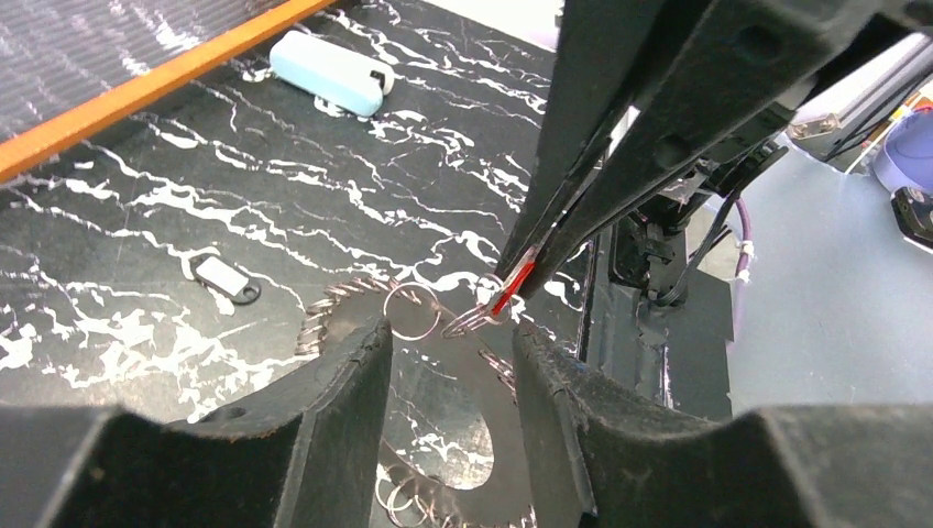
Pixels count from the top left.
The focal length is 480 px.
Prompt: From the camera's view, is the claim 'the red key near (513, 288) is not right of the pale white-blue clip' mistaken?
Response: Yes

Prompt: If the pale white-blue clip rolls and bumps the red key near (513, 288), does the red key near (513, 288) get pushed left or right as the camera sees it?
Response: Right

Prompt: If someone denied that the red key near (513, 288) is farther from the camera than the pale white-blue clip, would they be right or wrong?
Response: Right

Prompt: Is the sign of range_to(the red key near (513, 288)) minus range_to(the pale white-blue clip) positive or negative?
Response: Negative

